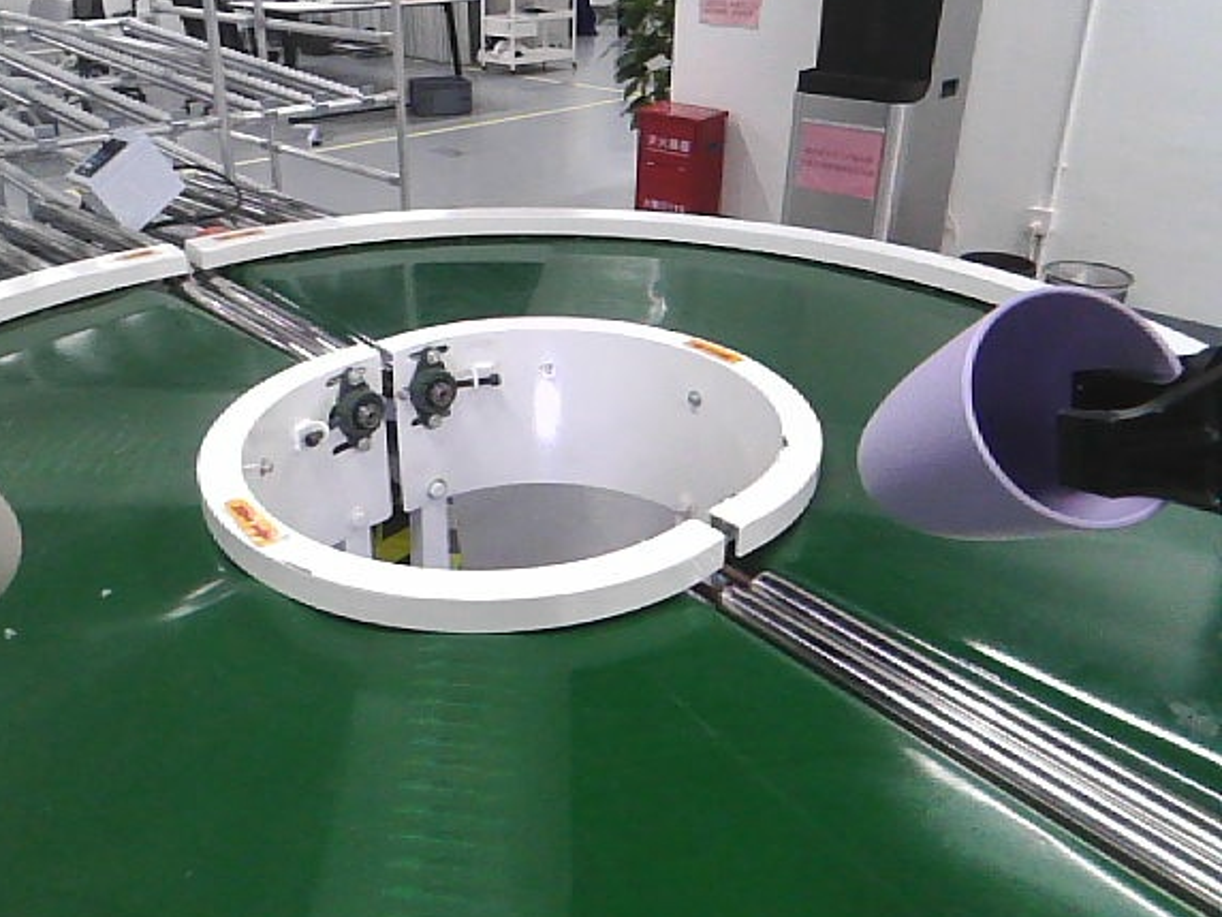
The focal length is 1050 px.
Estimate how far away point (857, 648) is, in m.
0.84
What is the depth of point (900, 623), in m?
0.87
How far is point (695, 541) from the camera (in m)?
0.89
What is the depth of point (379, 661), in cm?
81.2
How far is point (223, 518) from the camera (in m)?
0.94
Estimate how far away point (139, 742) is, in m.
0.74
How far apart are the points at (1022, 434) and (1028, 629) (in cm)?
51.6
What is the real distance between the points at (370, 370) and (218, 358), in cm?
22.8
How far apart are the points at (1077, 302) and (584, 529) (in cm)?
213.4
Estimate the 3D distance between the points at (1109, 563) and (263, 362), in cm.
97.2
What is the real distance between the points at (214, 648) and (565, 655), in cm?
27.6
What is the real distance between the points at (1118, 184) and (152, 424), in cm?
320.0
